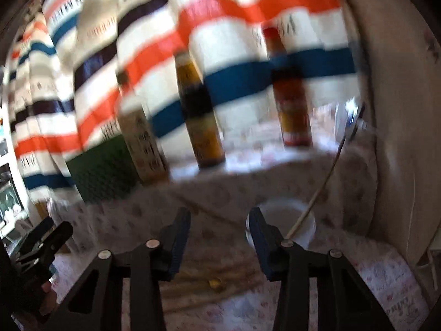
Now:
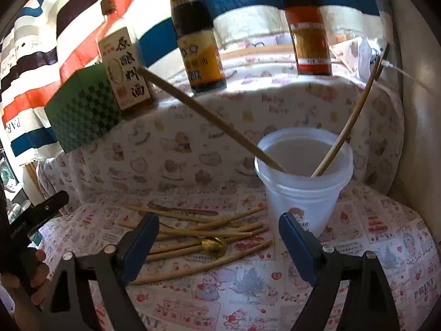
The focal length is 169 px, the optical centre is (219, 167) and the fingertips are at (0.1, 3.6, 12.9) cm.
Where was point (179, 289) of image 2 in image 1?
[193, 315]
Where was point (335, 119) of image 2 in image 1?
[312, 183]
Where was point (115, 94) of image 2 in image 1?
[134, 164]
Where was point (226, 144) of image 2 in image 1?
[225, 210]
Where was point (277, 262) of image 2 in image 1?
[265, 295]
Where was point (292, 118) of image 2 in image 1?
[277, 187]
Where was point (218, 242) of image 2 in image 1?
[221, 281]
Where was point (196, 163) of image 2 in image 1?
[203, 223]
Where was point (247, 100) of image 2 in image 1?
[241, 178]
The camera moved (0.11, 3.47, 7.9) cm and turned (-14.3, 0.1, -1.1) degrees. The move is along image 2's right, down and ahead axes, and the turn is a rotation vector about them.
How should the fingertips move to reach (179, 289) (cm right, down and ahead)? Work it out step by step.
Same point in image 1: (193, 315)
Lens distortion: too large to triangulate
Depth ≈ 15.0 cm
Right of the camera ≈ -4.5 cm
Down from the camera ≈ 13.7 cm
Offset = (right, down, depth) − fingertips = (-4.5, 13.7, 15.0) − (0.1, 3.6, 12.9) = (-4.6, 10.1, 2.1) cm
Between the fingers? no
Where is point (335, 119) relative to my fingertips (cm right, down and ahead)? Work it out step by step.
Same point in image 1: (312, 183)
Lens distortion: too large to triangulate
Depth ≈ 20.1 cm
Right of the camera ≈ 17.2 cm
Down from the camera ≈ -7.1 cm
Offset = (right, down, depth) − fingertips = (17.2, -7.1, 20.1) − (0.1, 3.6, 12.9) = (17.1, -10.7, 7.2) cm
Between the fingers? no
